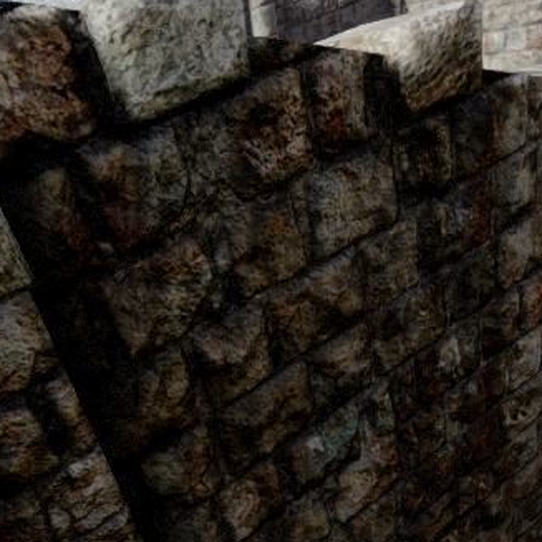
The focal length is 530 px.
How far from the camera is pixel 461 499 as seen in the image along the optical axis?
4488 mm

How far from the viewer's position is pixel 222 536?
9.36 feet

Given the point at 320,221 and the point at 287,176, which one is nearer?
the point at 287,176

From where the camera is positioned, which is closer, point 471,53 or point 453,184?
point 471,53

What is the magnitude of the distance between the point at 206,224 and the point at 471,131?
1.82m

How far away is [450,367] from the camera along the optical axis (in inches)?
153

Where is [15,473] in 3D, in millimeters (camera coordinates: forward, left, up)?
(1593, 855, -679)

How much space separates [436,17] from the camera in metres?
2.94

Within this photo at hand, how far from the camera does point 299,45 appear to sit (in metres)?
2.50

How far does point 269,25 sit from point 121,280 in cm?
1205

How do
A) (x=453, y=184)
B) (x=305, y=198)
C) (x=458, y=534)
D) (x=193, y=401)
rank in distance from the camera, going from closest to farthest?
(x=193, y=401), (x=305, y=198), (x=453, y=184), (x=458, y=534)

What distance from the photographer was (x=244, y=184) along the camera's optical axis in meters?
2.46

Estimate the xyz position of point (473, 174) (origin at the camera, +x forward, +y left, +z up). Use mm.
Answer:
(3525, -1140, 533)

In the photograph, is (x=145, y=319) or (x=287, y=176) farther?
(x=287, y=176)

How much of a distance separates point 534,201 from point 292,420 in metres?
2.27

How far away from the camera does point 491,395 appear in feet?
14.2

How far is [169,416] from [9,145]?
4.57ft

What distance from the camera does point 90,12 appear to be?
185cm

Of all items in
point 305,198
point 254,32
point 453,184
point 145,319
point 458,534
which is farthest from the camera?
point 254,32

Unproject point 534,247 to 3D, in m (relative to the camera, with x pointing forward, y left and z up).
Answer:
(4.18, -1.77, 0.12)

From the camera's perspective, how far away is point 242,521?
2931 mm

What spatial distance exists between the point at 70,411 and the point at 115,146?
102 cm

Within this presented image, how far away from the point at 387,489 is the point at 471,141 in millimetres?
2300
